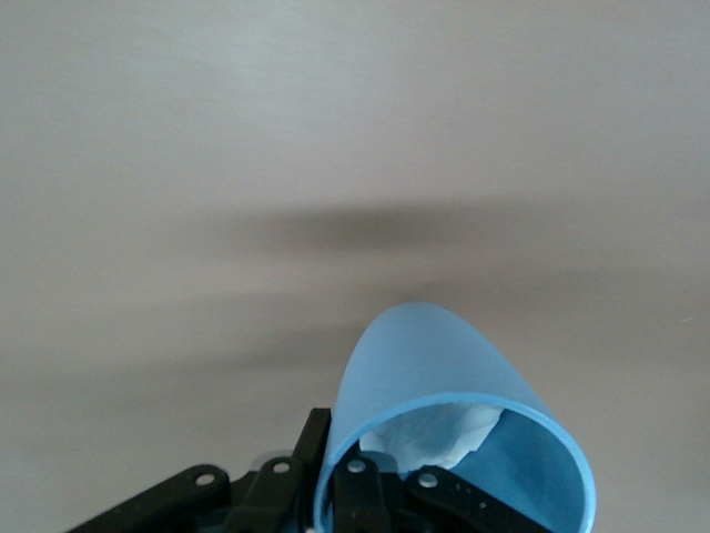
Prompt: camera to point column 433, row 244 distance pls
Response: ~11.3 inches.

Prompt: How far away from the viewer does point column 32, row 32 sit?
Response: ~9.2 inches.

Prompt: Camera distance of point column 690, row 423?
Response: ~13.7 inches.

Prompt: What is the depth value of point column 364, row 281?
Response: ~11.5 inches.

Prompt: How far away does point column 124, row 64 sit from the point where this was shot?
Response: ~9.5 inches.

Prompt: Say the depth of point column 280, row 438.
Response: ~12.7 inches.

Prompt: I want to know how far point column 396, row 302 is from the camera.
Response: ~11.7 inches.

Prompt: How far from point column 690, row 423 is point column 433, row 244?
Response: ~10.6 inches.

